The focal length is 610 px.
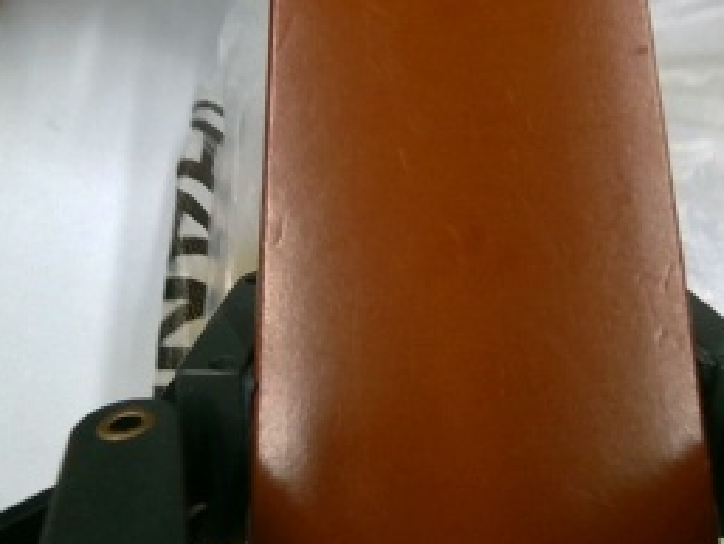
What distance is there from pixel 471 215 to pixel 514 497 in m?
0.03

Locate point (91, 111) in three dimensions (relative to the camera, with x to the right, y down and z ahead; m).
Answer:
(-0.108, -0.065, 0.251)

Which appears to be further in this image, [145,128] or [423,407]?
[145,128]

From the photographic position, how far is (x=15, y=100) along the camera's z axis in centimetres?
25.3

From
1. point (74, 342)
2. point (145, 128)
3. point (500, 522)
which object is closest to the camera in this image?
point (500, 522)

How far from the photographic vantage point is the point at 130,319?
0.700ft

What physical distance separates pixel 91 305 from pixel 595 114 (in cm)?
19.2

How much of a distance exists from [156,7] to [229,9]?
0.03m

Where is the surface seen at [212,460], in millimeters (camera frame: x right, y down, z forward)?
(-17, 22, 72)

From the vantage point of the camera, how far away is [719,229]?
0.23 meters

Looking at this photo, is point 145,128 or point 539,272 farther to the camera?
point 145,128

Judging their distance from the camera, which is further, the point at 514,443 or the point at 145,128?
the point at 145,128

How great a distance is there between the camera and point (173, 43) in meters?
0.27

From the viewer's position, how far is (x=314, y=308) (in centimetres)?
6.5

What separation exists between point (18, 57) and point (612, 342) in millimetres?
280

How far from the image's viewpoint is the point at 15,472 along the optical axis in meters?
0.19

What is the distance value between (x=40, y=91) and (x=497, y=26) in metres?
0.24

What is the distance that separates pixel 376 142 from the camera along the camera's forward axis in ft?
0.22

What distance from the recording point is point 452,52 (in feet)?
0.23

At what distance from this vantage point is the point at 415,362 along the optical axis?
0.06 meters

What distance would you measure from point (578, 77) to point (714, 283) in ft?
0.62

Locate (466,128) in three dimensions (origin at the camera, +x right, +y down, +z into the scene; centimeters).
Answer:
(1.2, -1.6, 6.7)

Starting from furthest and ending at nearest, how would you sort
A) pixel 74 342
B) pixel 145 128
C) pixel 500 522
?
pixel 145 128 → pixel 74 342 → pixel 500 522
